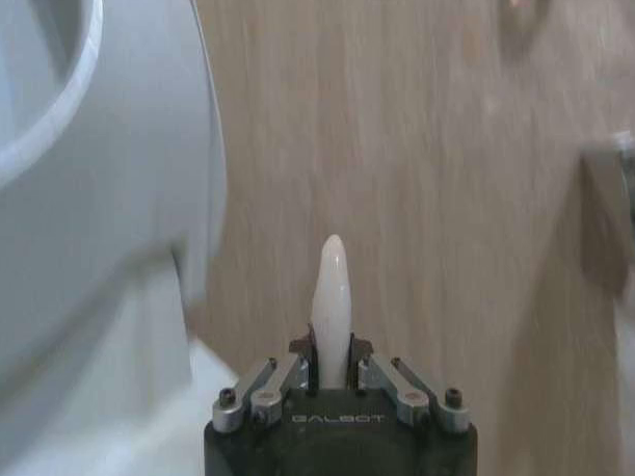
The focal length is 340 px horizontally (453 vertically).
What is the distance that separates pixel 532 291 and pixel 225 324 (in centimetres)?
44.8

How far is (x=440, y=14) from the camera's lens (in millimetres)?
457

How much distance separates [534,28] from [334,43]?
0.26m

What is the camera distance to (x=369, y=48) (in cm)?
48.0

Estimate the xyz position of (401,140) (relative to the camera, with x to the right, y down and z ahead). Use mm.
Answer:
(116, -100, 469)

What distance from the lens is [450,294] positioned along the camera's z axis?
0.46 m

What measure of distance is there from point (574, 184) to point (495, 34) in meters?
0.18

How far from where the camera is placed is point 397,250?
0.47 metres

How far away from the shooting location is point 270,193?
49.9 cm

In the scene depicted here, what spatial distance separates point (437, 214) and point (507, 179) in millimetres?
96

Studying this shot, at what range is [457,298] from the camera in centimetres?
45.6

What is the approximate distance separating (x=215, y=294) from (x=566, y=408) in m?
0.52

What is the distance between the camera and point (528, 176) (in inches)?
17.36

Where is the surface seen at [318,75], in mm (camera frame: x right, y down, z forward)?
(1, -177, 493)

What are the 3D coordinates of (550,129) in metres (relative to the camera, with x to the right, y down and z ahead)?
(0.301, -0.105, 0.434)

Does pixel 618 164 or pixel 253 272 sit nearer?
pixel 618 164

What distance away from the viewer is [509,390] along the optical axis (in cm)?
44.6

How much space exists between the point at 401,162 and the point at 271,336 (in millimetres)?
273

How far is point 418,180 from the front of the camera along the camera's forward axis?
46.5cm
